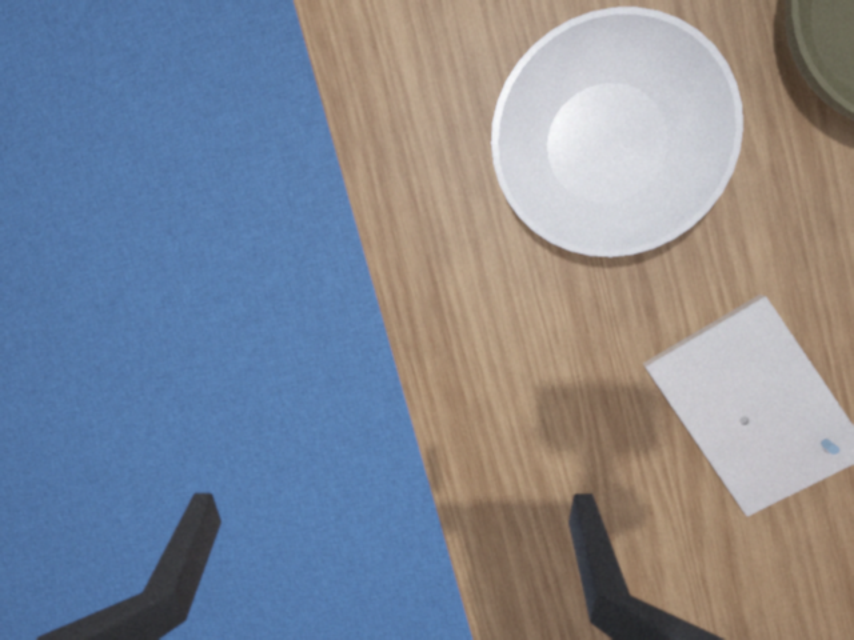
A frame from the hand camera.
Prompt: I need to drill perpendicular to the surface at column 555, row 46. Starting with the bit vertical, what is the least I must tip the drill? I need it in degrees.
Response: 65

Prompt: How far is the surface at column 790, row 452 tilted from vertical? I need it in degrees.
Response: 90

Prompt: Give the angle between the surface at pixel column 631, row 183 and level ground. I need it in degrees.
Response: 0

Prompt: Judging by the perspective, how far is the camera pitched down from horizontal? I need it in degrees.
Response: 75

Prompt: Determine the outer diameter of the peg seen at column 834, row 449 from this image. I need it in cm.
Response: 0.5

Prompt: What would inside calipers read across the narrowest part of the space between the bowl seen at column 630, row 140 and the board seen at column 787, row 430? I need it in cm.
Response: 6.1

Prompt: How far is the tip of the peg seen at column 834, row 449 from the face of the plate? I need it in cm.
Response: 1.0

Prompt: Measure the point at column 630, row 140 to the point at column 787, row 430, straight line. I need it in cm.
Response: 18.0

